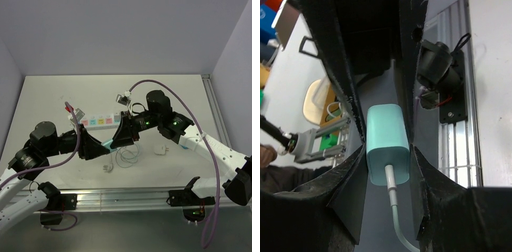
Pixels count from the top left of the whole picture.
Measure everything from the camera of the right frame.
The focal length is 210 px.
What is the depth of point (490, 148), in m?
0.41
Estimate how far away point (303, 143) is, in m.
0.98
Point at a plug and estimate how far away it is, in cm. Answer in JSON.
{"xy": [388, 143], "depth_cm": 13.2}
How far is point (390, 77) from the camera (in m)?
0.72
